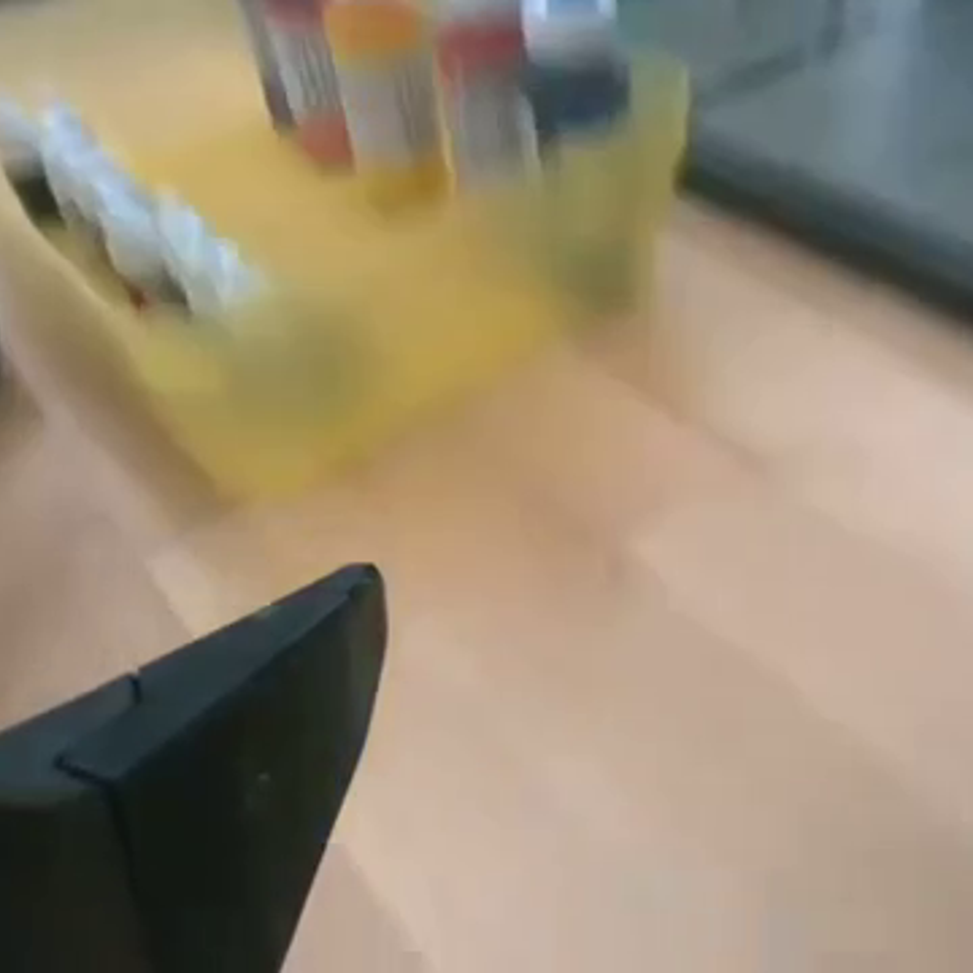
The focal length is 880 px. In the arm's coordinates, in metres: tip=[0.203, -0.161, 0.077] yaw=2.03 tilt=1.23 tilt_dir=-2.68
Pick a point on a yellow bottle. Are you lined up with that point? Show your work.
Yellow bottle: pixel (395, 136)
Spot straight below the gripper: (674, 929)
Gap right in the picture ≈ -0.092 m
Gap up in the picture ≈ 0.264 m
Picture right, in the arm's axes = (cos(yaw), sin(yaw)) = (cos(2.03), sin(2.03)) = (-0.443, 0.896)
Picture up, in the arm's axes = (-sin(yaw), cos(yaw)) = (-0.896, -0.443)
Move = gap right * picture right + gap up * picture up = -0.092 * (-0.443, 0.896) + 0.264 * (-0.896, -0.443) = (-0.196, -0.199) m
Target = tip + move = (0.203, -0.161) + (-0.196, -0.199) = (0.007, -0.360) m
Distance to move = sqrt((-0.196)^2 + (-0.199)^2) = 0.279 m
Lined up (within 0.02 m)? 0.279 >= 0.02, so no
